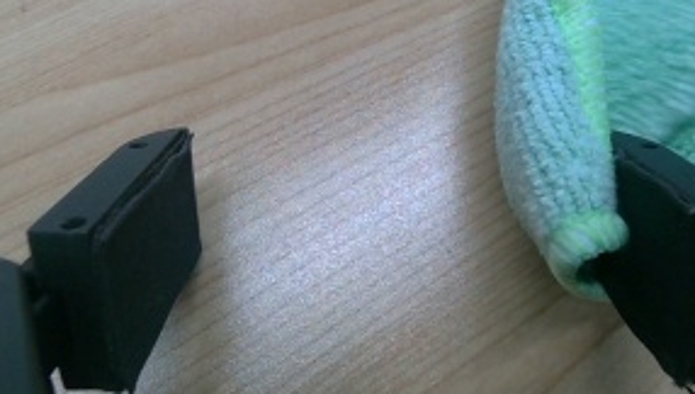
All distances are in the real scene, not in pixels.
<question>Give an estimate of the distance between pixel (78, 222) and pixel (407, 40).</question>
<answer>82 mm</answer>
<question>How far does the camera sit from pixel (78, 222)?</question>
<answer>66 mm</answer>
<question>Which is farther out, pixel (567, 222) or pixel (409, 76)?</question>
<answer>pixel (409, 76)</answer>
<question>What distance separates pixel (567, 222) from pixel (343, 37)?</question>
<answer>67 mm</answer>
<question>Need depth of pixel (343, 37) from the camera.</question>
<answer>121 mm</answer>
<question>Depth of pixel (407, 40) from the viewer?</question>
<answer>121 mm</answer>
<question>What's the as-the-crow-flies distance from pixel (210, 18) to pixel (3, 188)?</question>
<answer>57 mm</answer>
